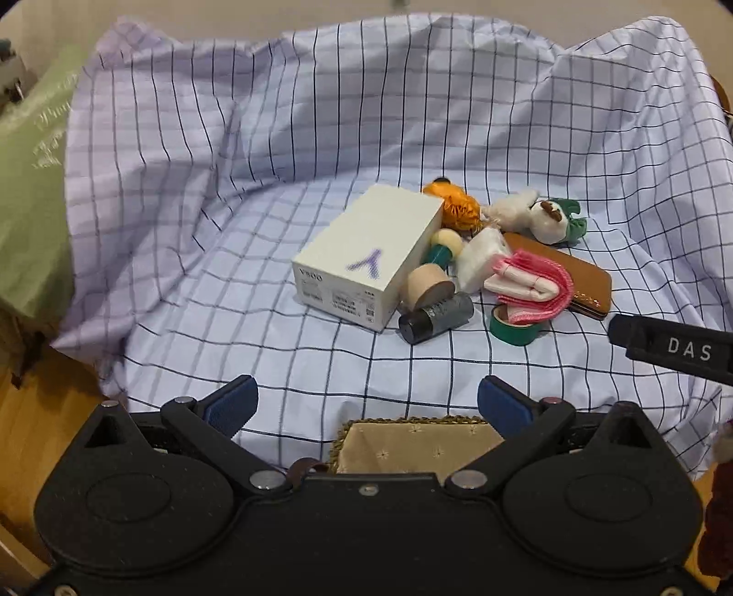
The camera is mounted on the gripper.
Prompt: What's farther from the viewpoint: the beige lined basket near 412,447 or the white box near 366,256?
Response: the white box

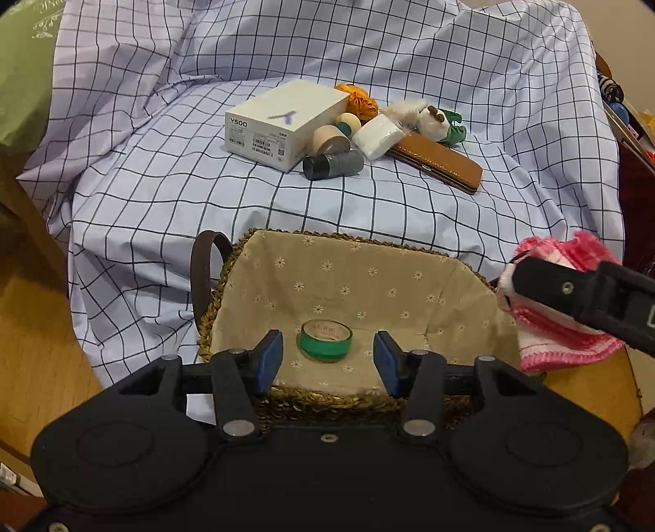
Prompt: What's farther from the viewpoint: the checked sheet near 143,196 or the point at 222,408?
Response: the checked sheet near 143,196

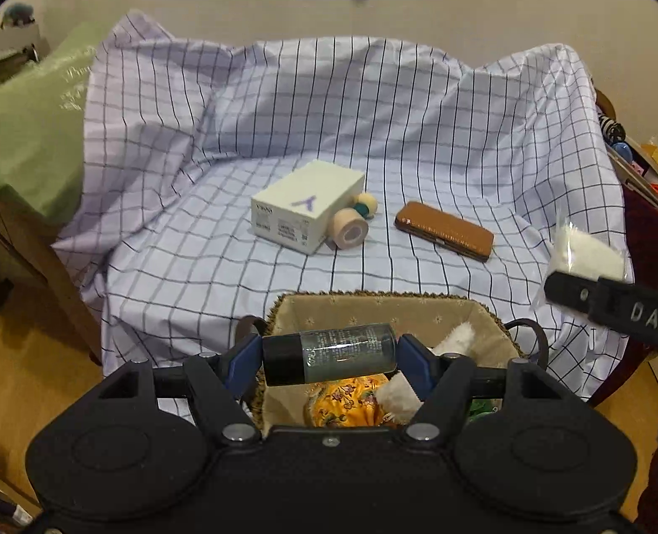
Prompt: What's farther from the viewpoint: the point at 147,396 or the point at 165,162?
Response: the point at 165,162

